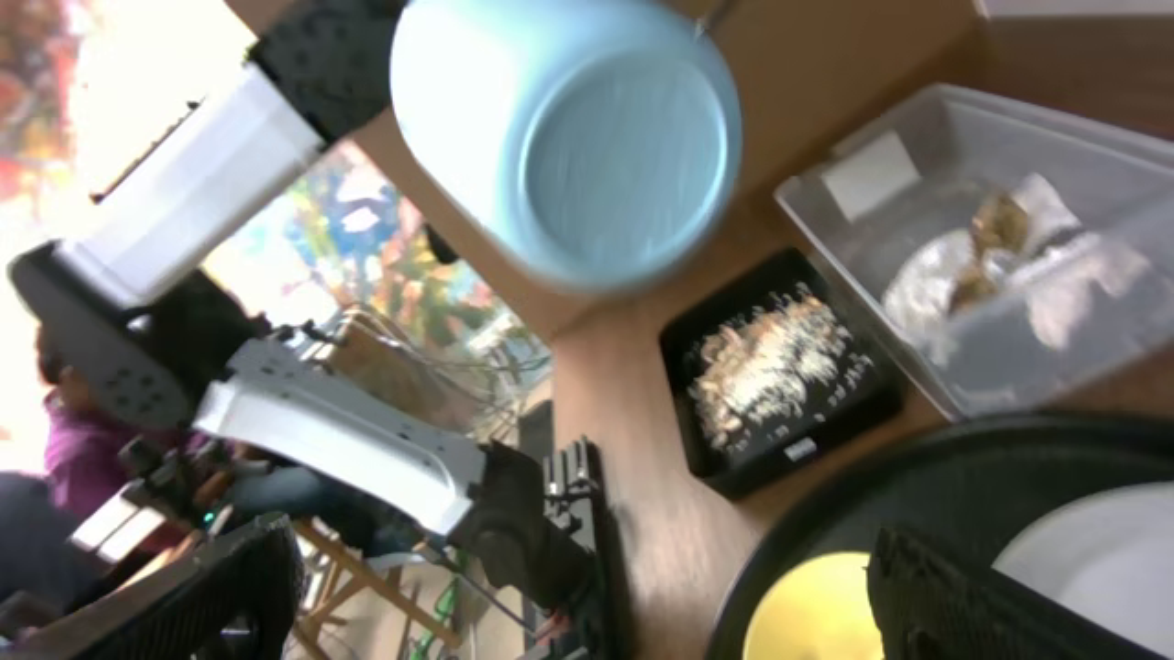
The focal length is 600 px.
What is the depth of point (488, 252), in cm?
97.9
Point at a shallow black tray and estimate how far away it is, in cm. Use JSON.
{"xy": [773, 451], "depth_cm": 47.9}
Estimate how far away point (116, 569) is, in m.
1.427
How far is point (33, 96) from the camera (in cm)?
203.8
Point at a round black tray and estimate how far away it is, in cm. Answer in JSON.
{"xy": [963, 483], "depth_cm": 39.2}
